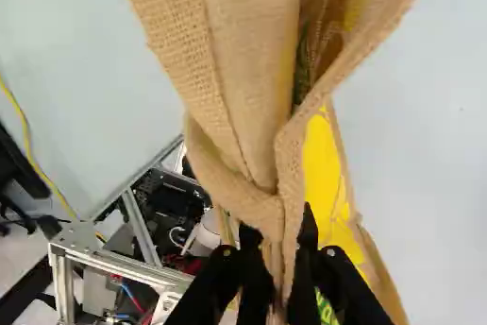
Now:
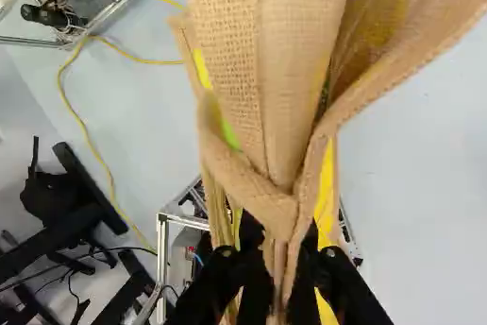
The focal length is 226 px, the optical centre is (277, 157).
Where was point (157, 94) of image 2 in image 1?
[100, 18]
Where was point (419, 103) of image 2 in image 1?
[449, 118]
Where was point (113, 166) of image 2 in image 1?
[30, 111]
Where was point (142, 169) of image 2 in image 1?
[72, 123]
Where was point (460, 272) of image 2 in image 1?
[420, 292]
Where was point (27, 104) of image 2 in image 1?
out of view
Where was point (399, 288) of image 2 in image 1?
hidden
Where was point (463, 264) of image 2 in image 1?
[426, 286]
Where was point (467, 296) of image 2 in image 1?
[418, 312]
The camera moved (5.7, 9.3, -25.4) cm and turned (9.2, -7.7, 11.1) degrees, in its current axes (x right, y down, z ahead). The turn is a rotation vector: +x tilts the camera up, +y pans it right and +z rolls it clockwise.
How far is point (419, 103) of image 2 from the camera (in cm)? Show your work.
In image 1: (449, 118)
Lens distortion: small
Corrected for the turn = (449, 118) rotated by (-9.2, 7.7, -11.1) degrees = (488, 114)
Shift in x = 488 - 419 = 69 px
Pixels from centre = 488 - 277 = 211 px
Depth = (focal length * move right - pixels from centre * move ahead) / shift = (226 * 5.7 - 211 * (-25.4)) / 69 = (1288.2 - (-5359.4)) / 69 = 6647.6 / 69 = 96.3 cm
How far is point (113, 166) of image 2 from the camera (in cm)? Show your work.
In image 1: (30, 111)
Lens distortion: too large to triangulate
Estimated depth ~ 122.4 cm
